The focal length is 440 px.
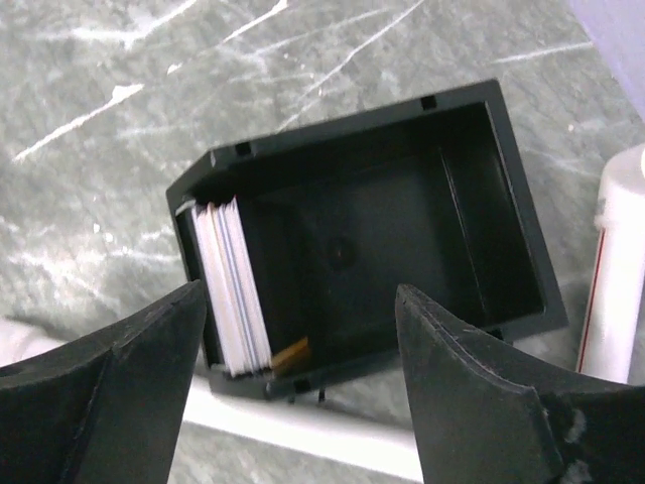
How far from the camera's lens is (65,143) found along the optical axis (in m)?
0.285

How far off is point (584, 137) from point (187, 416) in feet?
0.980

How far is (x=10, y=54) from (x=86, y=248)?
14.4 cm

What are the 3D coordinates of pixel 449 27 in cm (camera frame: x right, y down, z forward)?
(8.4, -14.1, 28.7)

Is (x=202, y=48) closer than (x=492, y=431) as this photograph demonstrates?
No

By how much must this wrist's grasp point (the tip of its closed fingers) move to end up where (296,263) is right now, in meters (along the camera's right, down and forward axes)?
(-0.008, -0.004, 0.127)

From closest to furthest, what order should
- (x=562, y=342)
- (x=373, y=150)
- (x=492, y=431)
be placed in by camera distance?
(x=492, y=431), (x=373, y=150), (x=562, y=342)

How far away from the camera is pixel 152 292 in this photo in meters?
0.278

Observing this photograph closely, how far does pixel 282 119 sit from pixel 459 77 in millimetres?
118

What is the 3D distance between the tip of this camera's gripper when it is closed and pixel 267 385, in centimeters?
7.1

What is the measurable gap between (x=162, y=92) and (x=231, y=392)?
19.7cm

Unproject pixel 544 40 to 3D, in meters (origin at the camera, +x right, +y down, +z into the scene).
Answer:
(0.145, -0.132, 0.286)

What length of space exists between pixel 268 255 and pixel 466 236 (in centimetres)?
12.4

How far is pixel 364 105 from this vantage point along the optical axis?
285 millimetres

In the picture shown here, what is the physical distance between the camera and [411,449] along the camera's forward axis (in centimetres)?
24.9

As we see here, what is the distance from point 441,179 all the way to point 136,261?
0.203 meters

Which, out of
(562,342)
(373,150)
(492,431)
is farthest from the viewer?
(562,342)

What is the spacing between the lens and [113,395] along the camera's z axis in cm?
8.2

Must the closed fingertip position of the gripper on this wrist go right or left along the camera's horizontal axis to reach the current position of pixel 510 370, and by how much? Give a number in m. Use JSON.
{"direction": "right", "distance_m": 0.041}

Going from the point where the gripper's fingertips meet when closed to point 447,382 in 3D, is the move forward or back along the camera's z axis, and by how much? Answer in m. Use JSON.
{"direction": "back", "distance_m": 0.060}

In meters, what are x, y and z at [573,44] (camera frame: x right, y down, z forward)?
(0.164, -0.129, 0.286)

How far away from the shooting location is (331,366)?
0.652ft

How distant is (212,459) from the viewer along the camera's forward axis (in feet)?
0.886

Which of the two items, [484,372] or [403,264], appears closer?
[484,372]

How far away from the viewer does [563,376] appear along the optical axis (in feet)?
0.241

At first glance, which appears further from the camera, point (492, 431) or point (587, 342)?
point (587, 342)

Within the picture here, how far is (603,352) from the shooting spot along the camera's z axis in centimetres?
24.8
